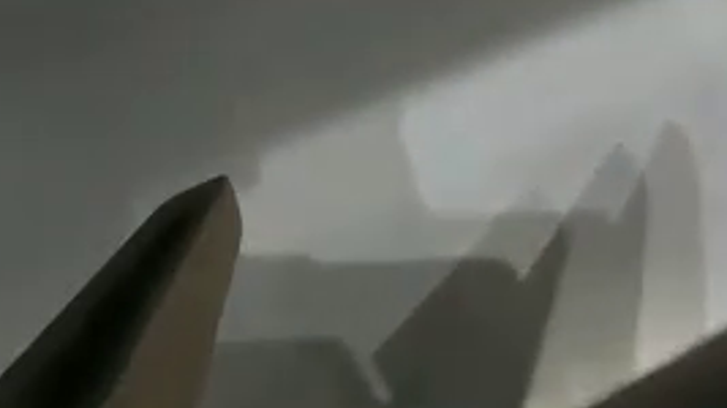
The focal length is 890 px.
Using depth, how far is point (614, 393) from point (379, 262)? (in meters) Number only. 0.057
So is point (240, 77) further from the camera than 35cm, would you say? No
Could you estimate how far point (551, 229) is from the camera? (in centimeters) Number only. 18.7
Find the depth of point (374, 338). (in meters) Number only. 0.182
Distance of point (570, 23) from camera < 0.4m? Yes
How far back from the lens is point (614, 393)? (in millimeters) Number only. 184
